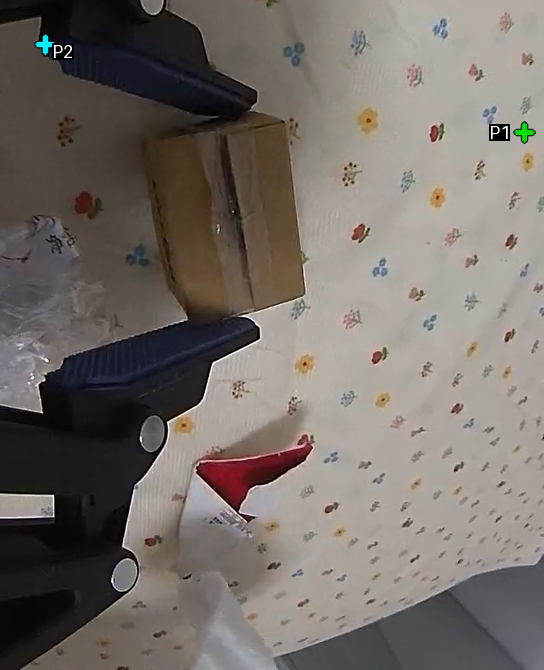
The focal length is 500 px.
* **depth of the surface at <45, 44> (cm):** 6.3
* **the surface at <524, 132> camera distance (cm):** 17.5
